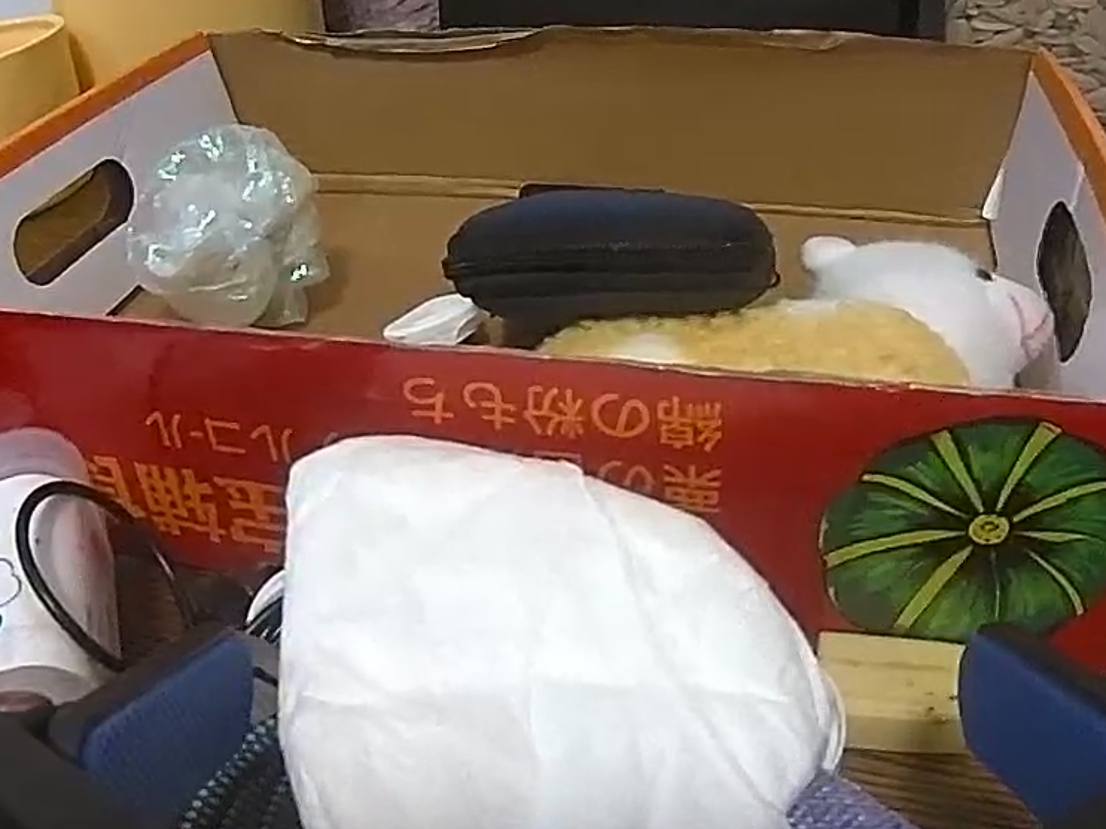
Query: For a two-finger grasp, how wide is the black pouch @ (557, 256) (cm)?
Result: Just about 2.9cm.
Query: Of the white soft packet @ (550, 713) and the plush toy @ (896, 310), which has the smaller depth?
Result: The white soft packet is closer.
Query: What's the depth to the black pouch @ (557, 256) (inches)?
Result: Estimated at 9.3in.
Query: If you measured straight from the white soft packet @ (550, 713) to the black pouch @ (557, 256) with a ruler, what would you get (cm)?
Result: My estimate is 11.5cm.
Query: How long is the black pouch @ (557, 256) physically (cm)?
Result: Approximately 6.9cm.
